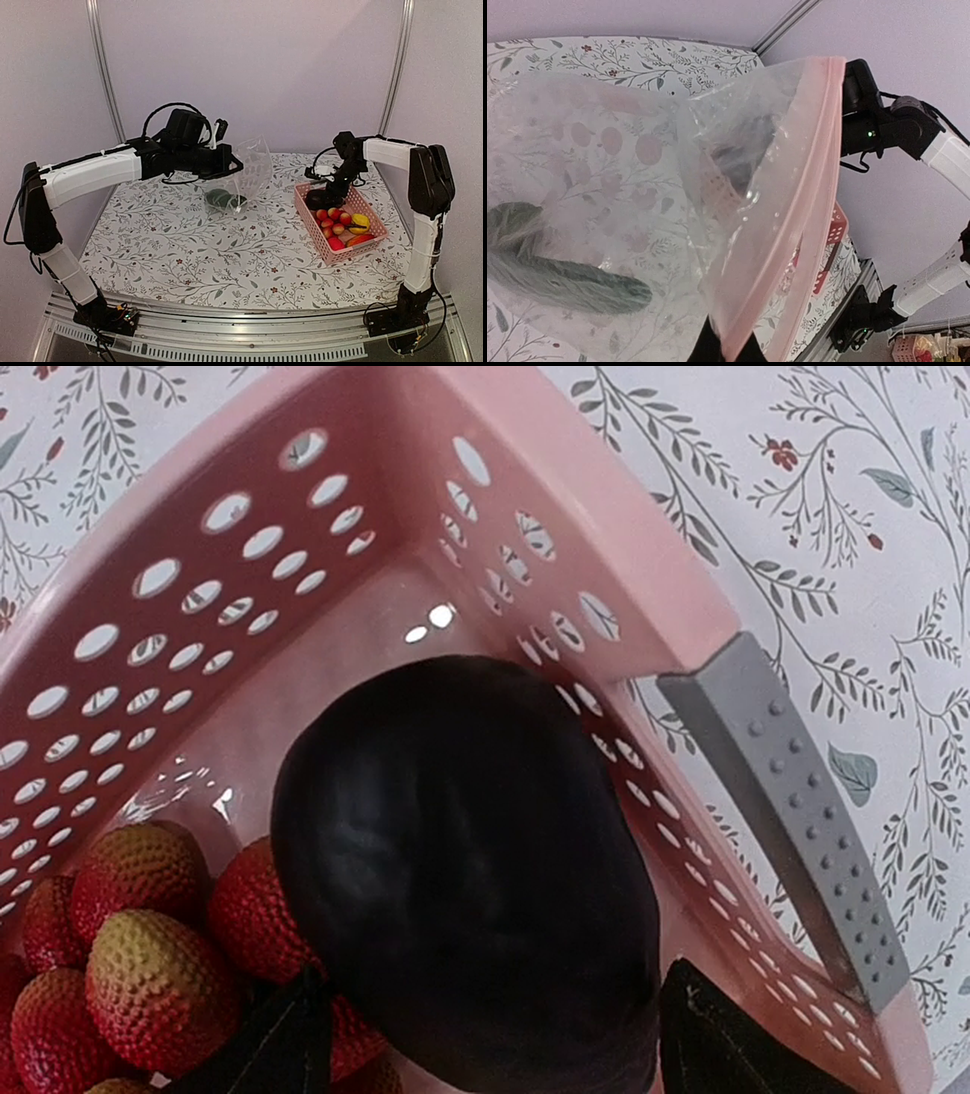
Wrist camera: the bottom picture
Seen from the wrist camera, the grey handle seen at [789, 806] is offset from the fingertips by 41 millimeters to the right.
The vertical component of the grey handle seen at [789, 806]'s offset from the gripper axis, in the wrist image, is 50 millimeters up.
